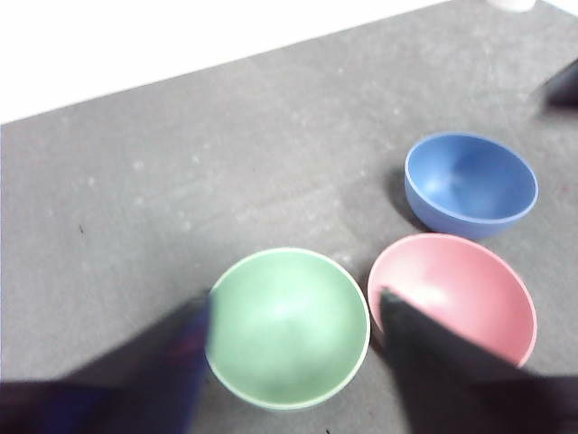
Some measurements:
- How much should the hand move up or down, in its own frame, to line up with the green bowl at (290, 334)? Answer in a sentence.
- Looking through the wrist camera, the vertical separation between the gripper's forward line and the green bowl is 19.8 centimetres down.
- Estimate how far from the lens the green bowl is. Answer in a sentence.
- The green bowl has a depth from the camera of 43.7 centimetres.
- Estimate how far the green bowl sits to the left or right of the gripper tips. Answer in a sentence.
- Seen from the wrist camera, the green bowl is offset from the fingertips by 0.6 centimetres left.
